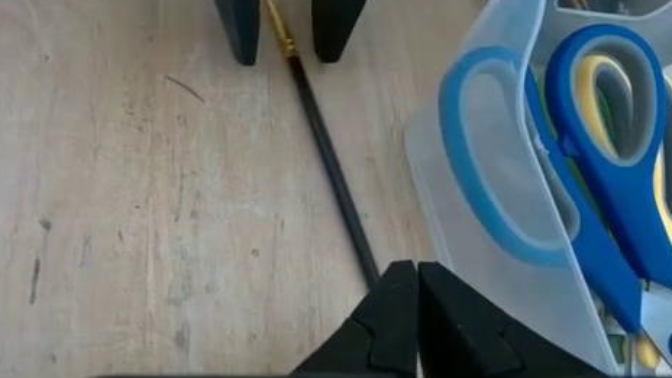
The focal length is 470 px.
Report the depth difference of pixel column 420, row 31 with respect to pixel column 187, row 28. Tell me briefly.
Pixel column 420, row 31 sits 41 millimeters further back.
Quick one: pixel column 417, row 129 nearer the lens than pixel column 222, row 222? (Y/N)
N
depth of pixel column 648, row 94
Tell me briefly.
Pixel column 648, row 94 sits about 146 millimeters away.
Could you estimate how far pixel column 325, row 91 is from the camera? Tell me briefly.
Maybe 165 millimeters.
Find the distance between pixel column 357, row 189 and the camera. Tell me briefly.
155 millimeters.
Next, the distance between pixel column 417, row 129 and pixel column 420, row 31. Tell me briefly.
It's about 52 millimeters.
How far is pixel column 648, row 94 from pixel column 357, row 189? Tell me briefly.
Best guess: 101 millimeters.
